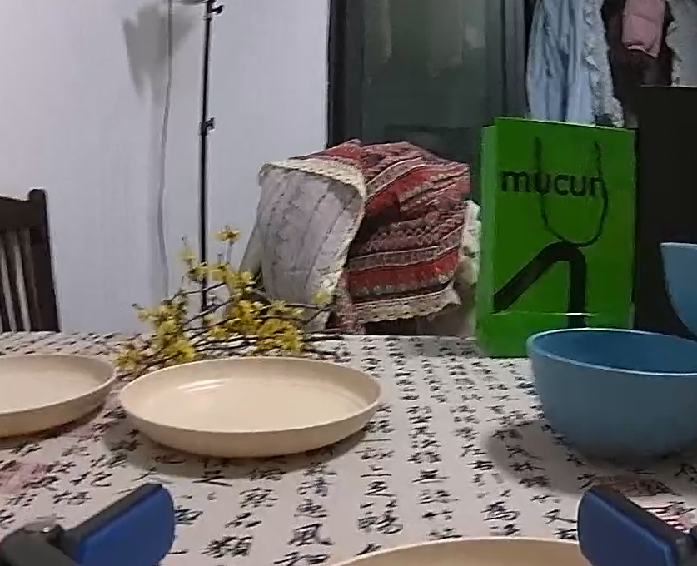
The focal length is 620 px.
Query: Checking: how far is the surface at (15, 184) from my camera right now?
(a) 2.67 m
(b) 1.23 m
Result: (b) 1.23 m
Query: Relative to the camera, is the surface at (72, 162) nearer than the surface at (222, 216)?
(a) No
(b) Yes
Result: (b) Yes
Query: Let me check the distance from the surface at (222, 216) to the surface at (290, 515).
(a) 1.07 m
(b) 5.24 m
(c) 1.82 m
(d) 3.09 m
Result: (c) 1.82 m
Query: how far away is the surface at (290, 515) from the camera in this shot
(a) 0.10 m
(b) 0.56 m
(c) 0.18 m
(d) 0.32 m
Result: (d) 0.32 m
